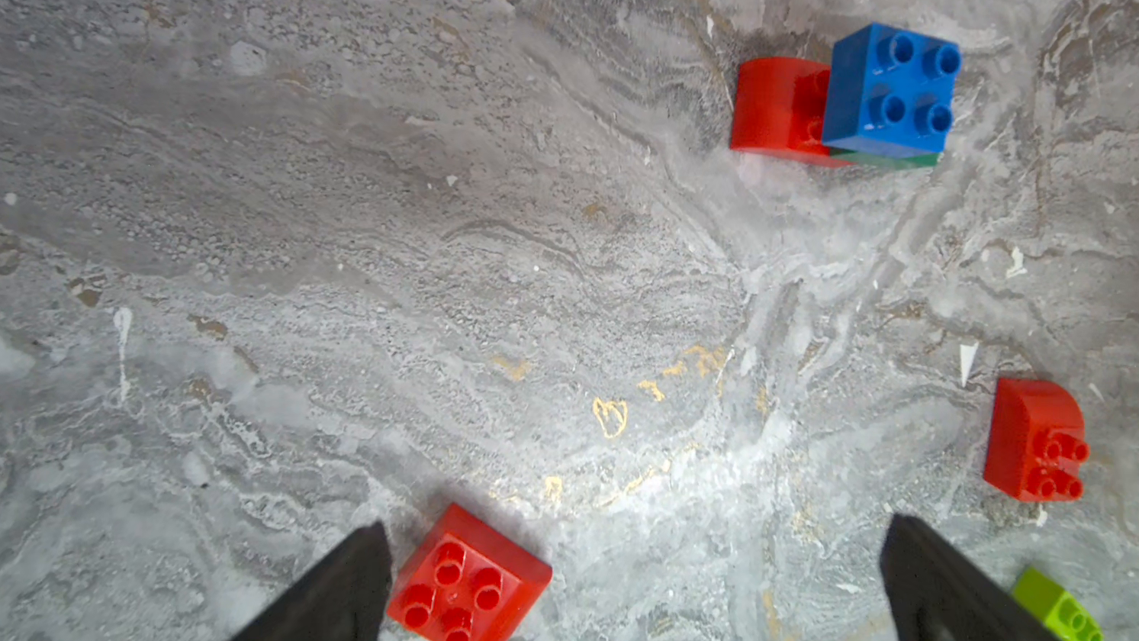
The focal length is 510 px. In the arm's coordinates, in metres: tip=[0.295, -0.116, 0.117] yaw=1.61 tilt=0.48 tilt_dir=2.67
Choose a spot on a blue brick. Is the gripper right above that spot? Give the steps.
Blue brick: pixel (891, 84)
Where the gripper would land: (570, 380)
Error right in the image ~ 0.089 m
Error up in the image ~ 0.094 m
Image right, in the arm's axes = (cos(yaw), sin(yaw)) = (cos(1.61), sin(1.61)) = (-0.039, 0.999)
Image up, in the arm's axes = (-sin(yaw), cos(yaw)) = (-0.999, -0.039)
Move = error right * image right + error up * image up = 0.089 * (-0.039, 0.999) + 0.094 * (-0.999, -0.039) = (-0.097, 0.085) m
Goal = tip + move = (0.295, -0.116) + (-0.097, 0.085) = (0.198, -0.031) m
Distance to move = sqrt((-0.097)**2 + 0.085**2) = 0.129 m
Lined up (within 0.02 m)? 0.129 >= 0.02, so no
